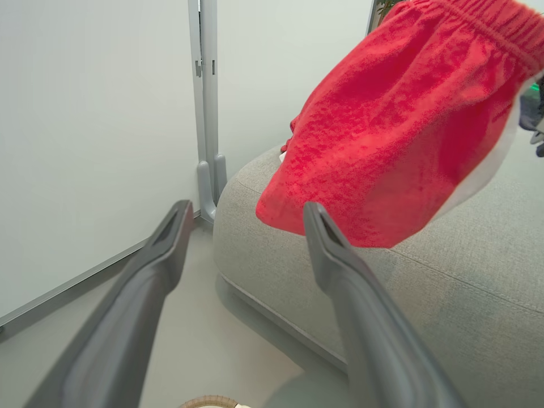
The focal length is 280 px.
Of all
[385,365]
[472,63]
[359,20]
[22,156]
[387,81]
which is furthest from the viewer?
[359,20]

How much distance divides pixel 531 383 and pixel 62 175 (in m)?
0.753

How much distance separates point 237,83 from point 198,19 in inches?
7.94

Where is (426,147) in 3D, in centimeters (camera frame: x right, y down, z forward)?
(8.0, -3.0, 15.1)

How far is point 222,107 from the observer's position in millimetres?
759

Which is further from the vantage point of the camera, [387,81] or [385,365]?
[387,81]

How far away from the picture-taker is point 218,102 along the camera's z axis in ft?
2.417

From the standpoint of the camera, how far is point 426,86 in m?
0.150

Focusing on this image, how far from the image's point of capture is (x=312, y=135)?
0.184 metres

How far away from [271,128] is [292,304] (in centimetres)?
68.0

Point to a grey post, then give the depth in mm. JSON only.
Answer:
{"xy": [208, 114], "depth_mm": 724}

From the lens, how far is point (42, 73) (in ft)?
1.283

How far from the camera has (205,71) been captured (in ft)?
2.193

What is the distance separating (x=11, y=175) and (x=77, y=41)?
25.8 centimetres

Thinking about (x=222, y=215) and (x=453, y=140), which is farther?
(x=222, y=215)

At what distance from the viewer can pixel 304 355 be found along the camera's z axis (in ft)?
1.886

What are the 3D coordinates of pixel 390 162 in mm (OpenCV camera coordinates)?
(64, -23, 155)

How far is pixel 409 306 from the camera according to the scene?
0.368 m
